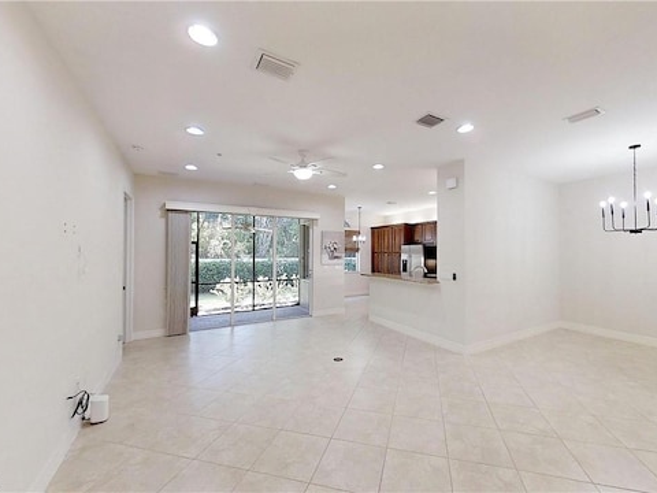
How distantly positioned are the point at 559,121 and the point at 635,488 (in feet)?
10.1

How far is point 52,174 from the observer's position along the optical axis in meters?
2.18

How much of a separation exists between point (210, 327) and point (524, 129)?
6071 mm

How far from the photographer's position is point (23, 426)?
5.97 feet

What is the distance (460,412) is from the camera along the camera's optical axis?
2709 millimetres

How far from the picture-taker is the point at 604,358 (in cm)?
390

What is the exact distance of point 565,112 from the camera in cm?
271

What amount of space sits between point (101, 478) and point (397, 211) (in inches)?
359

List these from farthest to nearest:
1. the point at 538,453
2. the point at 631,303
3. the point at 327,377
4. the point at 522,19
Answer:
the point at 631,303 → the point at 327,377 → the point at 538,453 → the point at 522,19

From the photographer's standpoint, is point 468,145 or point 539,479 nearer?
point 539,479

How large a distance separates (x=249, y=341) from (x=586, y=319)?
6.06m

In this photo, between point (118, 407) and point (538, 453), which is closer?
point (538, 453)

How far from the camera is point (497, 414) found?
265cm

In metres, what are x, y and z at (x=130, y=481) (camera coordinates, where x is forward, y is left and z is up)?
(2.08, 1.27, -1.53)

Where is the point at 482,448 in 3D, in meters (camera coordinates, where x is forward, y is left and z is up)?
(2.20, -1.19, -1.54)

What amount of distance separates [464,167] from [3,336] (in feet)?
15.6

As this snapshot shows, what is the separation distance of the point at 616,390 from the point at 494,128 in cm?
311

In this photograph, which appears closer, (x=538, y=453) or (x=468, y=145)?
(x=538, y=453)

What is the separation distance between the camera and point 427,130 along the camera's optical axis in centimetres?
325

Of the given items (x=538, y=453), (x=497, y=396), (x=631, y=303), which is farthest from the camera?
(x=631, y=303)

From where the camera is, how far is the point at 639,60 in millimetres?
1929

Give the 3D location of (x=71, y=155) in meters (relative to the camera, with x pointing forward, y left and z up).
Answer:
(2.53, 1.98, 0.71)

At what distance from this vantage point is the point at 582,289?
5192 mm
